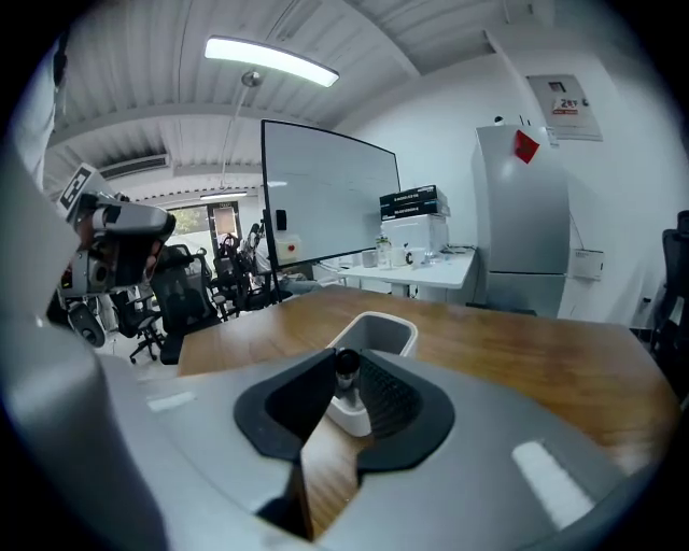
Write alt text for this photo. A robot gripper is positioned over a wooden table with a light-coloured open container on it, in a bright office.
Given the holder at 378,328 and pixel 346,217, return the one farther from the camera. pixel 346,217
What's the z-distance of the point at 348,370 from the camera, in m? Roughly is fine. 0.10
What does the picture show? A fisheye view past a gripper's dark jaws shows a small open bin on a wooden table, with a large screen or board, a grey fridge, a white table and office chairs behind it.
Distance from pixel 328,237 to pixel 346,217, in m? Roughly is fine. 0.20
